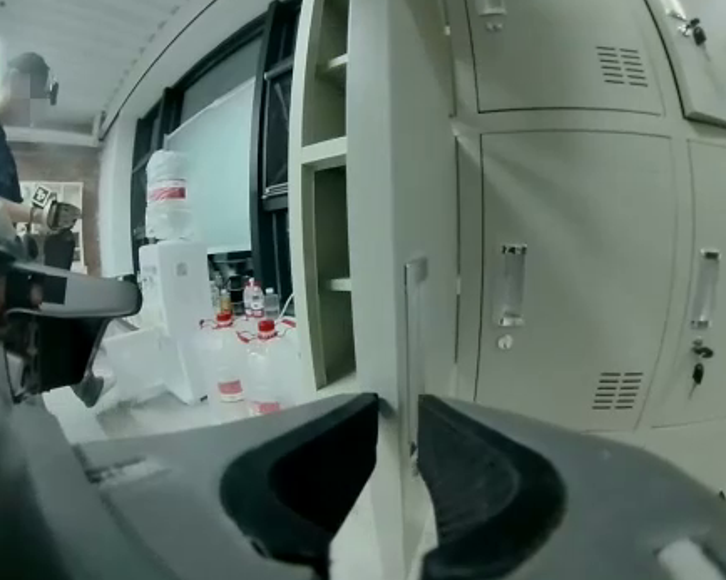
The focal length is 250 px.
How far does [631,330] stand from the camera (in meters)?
0.218

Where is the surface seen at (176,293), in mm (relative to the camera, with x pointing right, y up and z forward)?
(-949, -32, 1166)

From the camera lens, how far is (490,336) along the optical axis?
31.2 cm

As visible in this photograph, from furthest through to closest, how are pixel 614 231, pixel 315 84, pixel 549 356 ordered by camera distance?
pixel 315 84
pixel 549 356
pixel 614 231

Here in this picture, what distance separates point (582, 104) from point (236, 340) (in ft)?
3.823

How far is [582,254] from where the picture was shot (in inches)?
9.31

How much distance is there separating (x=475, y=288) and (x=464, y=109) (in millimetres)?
242

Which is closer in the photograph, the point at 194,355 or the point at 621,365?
the point at 621,365

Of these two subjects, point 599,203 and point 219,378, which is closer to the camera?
point 599,203

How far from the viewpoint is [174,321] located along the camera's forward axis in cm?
116.5

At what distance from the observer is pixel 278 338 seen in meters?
0.947

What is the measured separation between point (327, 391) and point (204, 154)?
222.5cm

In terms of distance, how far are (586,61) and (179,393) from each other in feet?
6.524

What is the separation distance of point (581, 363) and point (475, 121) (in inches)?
13.95

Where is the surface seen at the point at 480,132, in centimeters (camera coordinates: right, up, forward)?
(14.7, 20.2, 26.5)

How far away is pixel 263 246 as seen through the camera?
1.496m

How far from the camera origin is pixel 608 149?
192 mm

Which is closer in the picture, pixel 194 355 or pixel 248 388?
pixel 248 388

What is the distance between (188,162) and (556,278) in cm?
161.4

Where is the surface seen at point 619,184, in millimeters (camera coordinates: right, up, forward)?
(306, 123, 195)

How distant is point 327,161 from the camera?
0.388 m

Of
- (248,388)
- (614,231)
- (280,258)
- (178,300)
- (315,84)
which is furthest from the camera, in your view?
(280,258)

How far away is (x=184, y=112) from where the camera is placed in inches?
79.15
